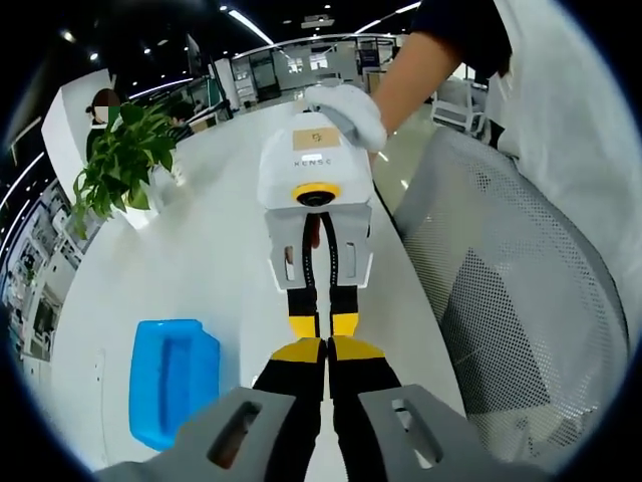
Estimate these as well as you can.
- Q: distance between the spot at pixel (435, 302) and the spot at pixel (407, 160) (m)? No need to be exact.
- Approximately 2.3 meters.
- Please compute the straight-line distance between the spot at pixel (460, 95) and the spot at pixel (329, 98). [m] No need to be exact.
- Approximately 2.3 meters.
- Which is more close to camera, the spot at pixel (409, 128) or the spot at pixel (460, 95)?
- The spot at pixel (460, 95).
